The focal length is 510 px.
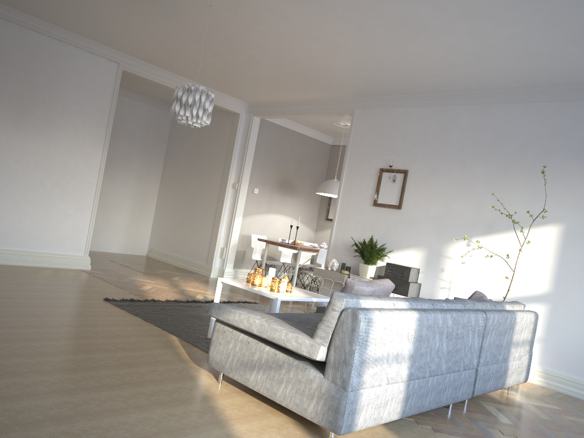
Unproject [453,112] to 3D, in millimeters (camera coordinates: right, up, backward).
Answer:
(1789, 1265, -5594)

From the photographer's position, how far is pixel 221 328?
3055mm

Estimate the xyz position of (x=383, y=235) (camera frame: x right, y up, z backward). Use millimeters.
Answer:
(1089, -105, -6018)

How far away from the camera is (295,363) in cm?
263

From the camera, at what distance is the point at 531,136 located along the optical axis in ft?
16.4

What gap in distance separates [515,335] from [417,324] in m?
1.55

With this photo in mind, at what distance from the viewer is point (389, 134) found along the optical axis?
614 cm

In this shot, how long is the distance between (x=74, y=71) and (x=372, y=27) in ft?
12.4

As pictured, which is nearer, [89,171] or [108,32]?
[108,32]

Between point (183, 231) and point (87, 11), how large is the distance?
4166 millimetres

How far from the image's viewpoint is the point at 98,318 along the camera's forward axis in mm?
4130

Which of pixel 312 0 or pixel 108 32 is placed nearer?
pixel 312 0

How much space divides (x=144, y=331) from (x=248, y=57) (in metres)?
3.25

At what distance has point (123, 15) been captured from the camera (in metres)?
5.05

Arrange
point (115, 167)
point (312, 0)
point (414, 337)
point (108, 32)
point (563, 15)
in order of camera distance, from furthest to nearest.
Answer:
point (115, 167), point (108, 32), point (312, 0), point (563, 15), point (414, 337)

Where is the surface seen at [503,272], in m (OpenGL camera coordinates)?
(2.09, -0.45, -5.01)

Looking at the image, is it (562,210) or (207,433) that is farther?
(562,210)

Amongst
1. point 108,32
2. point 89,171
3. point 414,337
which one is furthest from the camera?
point 89,171

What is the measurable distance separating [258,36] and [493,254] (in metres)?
3.18

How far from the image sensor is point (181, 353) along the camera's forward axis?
11.7ft

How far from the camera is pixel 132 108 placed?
874 cm

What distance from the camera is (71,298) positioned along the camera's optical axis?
4.67 meters

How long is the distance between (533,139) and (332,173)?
479 cm
